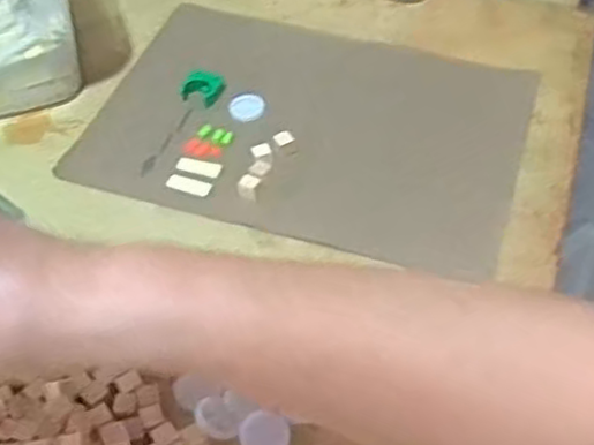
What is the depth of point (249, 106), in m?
0.561
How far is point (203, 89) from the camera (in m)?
0.564
